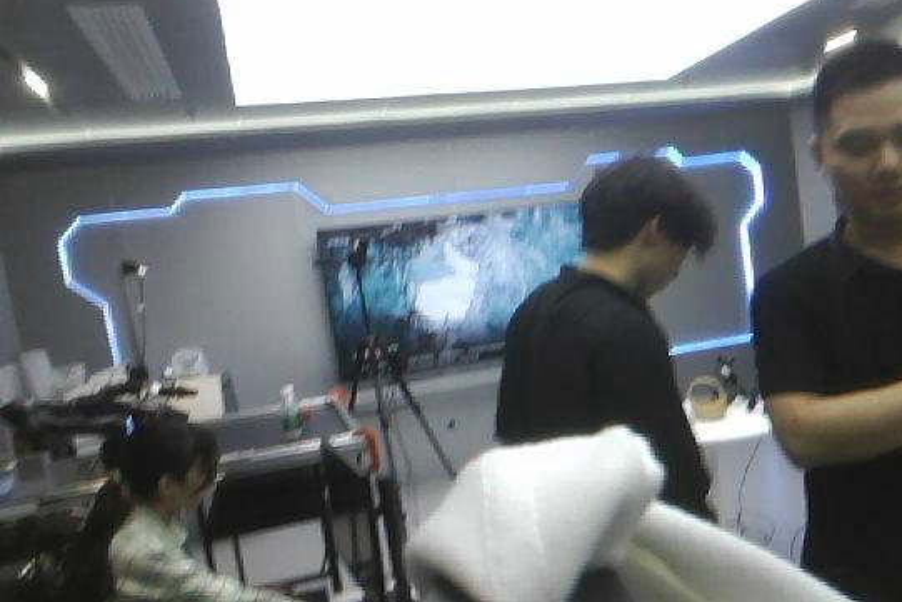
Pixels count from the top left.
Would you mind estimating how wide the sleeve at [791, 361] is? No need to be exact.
8 cm
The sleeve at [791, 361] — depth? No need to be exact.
95 cm
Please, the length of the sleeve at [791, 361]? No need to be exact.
13 cm
